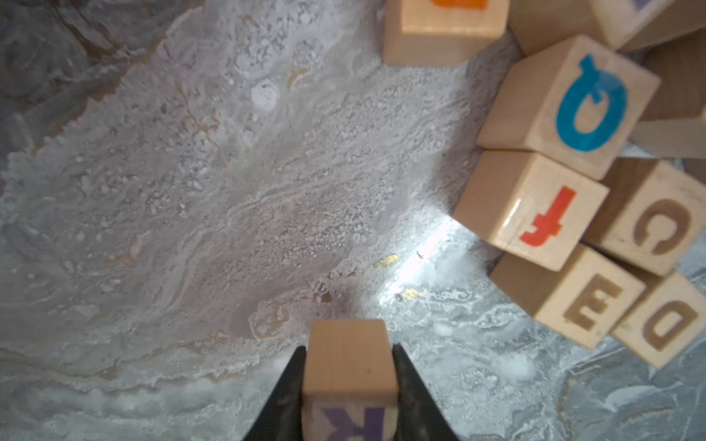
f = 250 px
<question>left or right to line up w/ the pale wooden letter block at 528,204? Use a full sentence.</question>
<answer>The side of the gripper that the pale wooden letter block at 528,204 is on is the right.</answer>
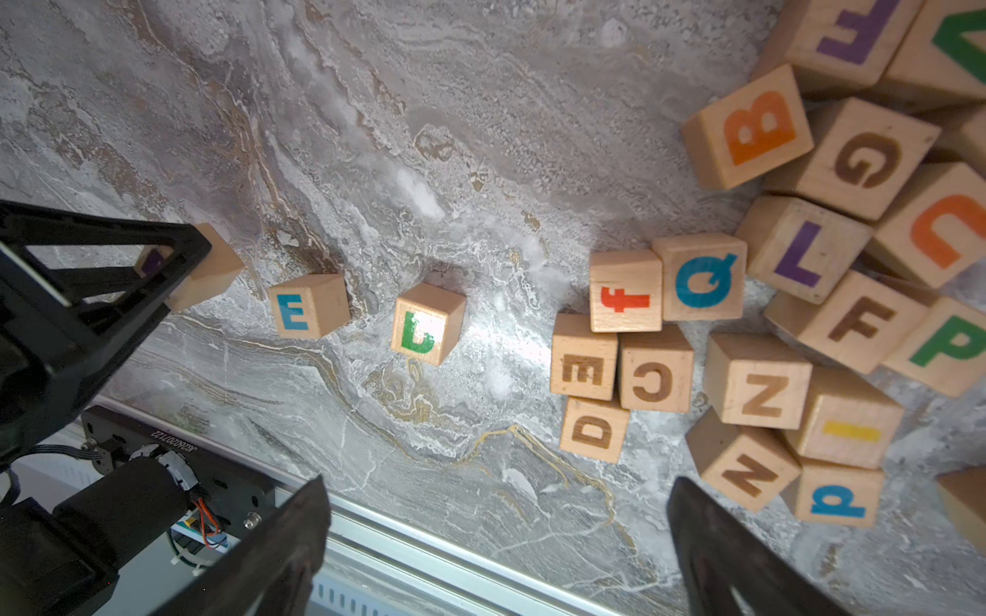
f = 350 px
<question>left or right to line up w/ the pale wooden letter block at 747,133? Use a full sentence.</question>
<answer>The side of the gripper that the pale wooden letter block at 747,133 is on is the right.</answer>
